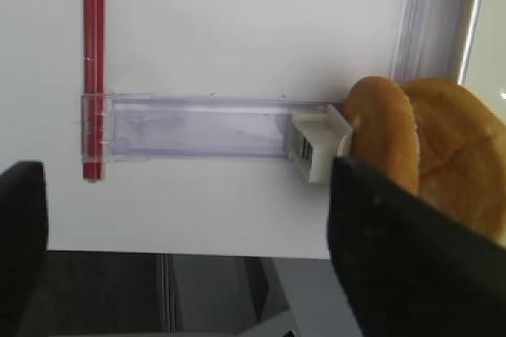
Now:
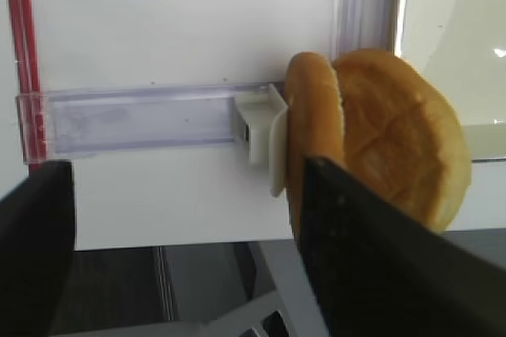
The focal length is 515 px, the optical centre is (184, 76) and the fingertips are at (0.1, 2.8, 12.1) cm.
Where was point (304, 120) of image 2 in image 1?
[378, 143]
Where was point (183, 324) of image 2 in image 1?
[212, 334]
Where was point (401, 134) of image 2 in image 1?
[466, 165]
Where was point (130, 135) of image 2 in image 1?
[185, 143]
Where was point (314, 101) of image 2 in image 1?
[392, 125]
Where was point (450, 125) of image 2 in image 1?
out of view
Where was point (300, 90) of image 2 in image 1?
[374, 113]
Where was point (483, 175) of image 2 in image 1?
out of view
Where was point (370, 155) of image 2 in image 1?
[429, 183]
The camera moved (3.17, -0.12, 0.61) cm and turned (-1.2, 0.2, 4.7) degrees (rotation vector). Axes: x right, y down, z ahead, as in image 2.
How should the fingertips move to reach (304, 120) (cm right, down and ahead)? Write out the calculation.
Same point in image 1: (378, 143)
Lens distortion: small
Corrected for the turn = (378, 143) rotated by (1.2, -0.2, -4.7) degrees = (380, 116)
Parallax in x = 380 − 304 = 76 px
Pixels from centre = 380 − 184 = 196 px
Depth = (focal length × move right − pixels from centre × move ahead) / parallax = (515 × 3.17 − 196 × 0.61) / 76 = (1632.55 − 119.56) / 76 = 1512.99 / 76 = 19.9 cm
Right of the camera = (x − centre x) × depth / focal length = (304 − 184) × 19.9 / 515 = 4.6 cm
Down from the camera = (y − centre y) × depth / focal length = (120 − 76) × 19.9 / 515 = 1.7 cm
Offset = (right, down, depth) − fingertips = (4.6, 1.7, 19.9) − (0.1, 2.8, 12.1) = (4.5, -1.1, 7.8) cm
Between the fingers? no
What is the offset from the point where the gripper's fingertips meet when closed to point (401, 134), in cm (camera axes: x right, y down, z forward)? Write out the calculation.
Same point in image 1: (466, 165)
Lens distortion: small
Corrected for the turn = (466, 165) rotated by (1.2, -0.2, -4.7) degrees = (469, 131)
Parallax in x = 469 − 401 = 68 px
Pixels from centre = 469 − 184 = 285 px
Depth = (focal length × move right − pixels from centre × move ahead) / parallax = (515 × 3.17 − 285 × 0.61) / 68 = (1632.55 − 173.85) / 68 = 1458.7 / 68 = 21.5 cm
Right of the camera = (x − centre x) × depth / focal length = (401 − 184) × 21.5 / 515 = 9.1 cm
Down from the camera = (y − centre y) × depth / focal length = (134 − 76) × 21.5 / 515 = 2.4 cm
Offset = (right, down, depth) − fingertips = (9.1, 2.4, 21.5) − (0.1, 2.8, 12.1) = (9.0, -0.4, 9.4) cm
Between the fingers? no
